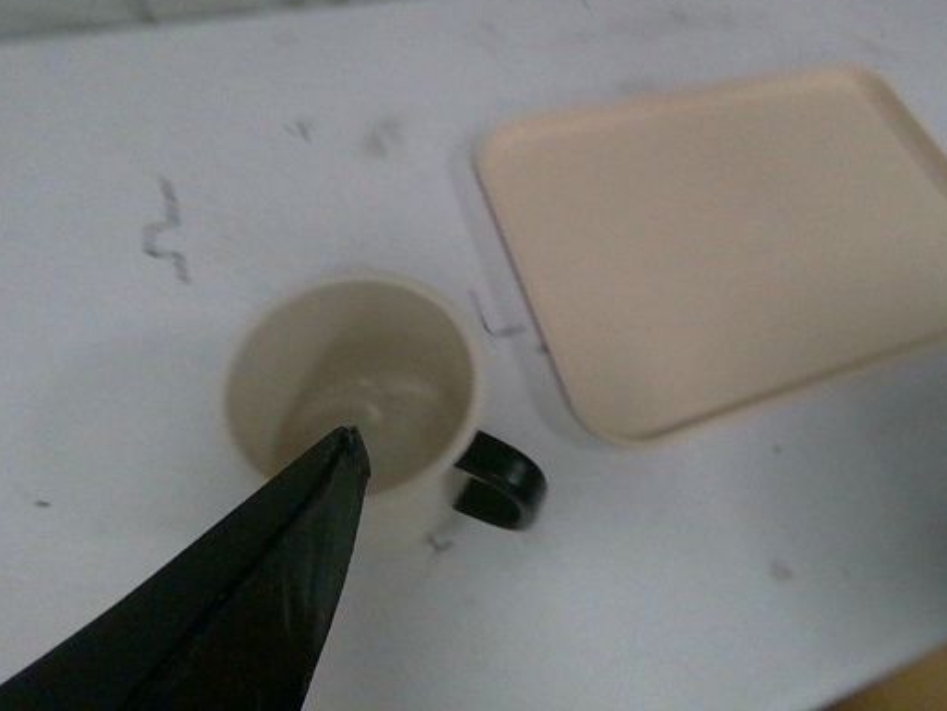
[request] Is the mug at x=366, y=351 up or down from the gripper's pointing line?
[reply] down
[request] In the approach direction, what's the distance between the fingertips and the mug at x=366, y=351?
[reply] approximately 7.4 inches
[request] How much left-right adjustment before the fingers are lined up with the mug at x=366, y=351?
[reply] 4.1 inches to the left
